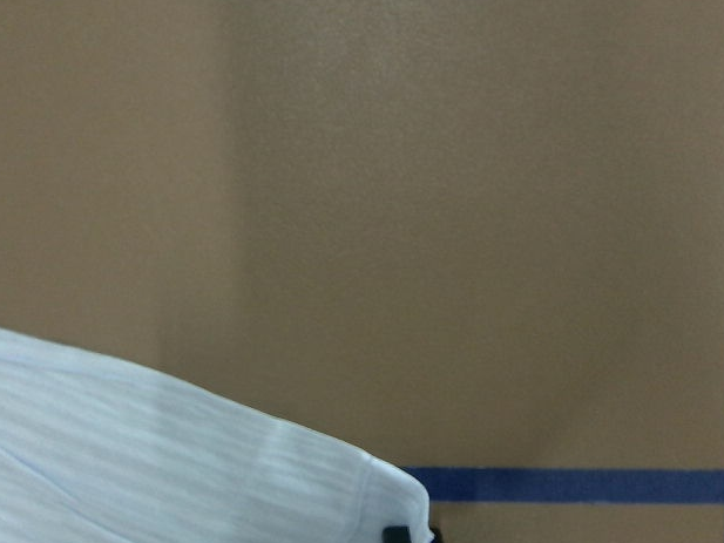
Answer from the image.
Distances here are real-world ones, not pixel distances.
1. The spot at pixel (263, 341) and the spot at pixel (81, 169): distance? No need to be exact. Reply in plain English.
Just about 7 cm.
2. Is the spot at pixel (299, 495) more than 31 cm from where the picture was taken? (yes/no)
no
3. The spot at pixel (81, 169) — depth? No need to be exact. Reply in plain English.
Maybe 16 cm.
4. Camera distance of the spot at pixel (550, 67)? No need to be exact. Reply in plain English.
Depth: 15 cm.
